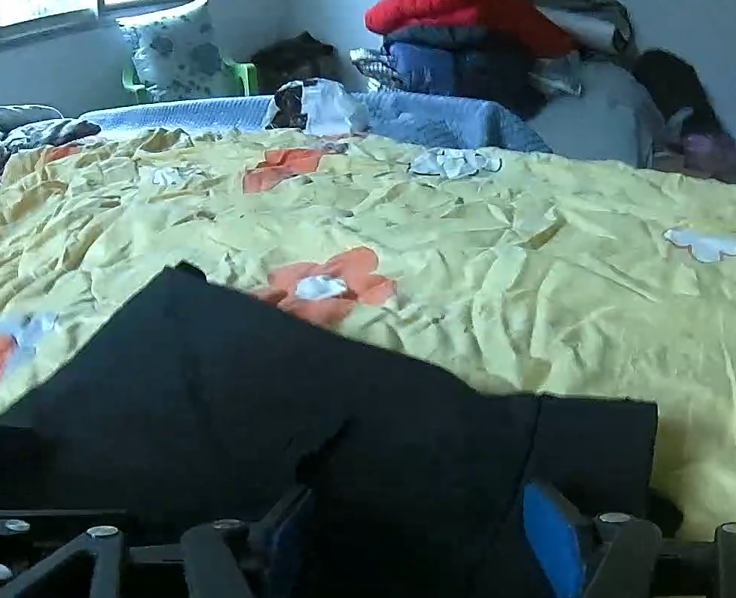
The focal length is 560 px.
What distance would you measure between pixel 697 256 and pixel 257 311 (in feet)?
0.969

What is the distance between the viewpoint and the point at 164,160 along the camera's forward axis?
731 mm

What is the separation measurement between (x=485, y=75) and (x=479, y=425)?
1.701m

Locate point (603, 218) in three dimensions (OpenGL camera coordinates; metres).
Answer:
(0.183, 0.068, -0.416)

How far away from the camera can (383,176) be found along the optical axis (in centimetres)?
56.1

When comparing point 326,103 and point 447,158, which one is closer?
point 447,158

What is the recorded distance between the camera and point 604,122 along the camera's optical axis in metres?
1.663

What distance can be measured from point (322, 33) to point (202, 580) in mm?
3038

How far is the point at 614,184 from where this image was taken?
49.9 centimetres

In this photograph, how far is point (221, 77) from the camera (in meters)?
2.243

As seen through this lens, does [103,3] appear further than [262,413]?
Yes

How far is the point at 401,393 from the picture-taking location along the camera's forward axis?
0.198 meters

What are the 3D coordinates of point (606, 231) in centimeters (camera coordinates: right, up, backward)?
(17.6, 5.4, -39.4)

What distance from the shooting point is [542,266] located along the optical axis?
13.51 inches

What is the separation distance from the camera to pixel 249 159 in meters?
0.669

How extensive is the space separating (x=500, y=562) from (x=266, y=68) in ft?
9.010

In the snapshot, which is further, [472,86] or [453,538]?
[472,86]
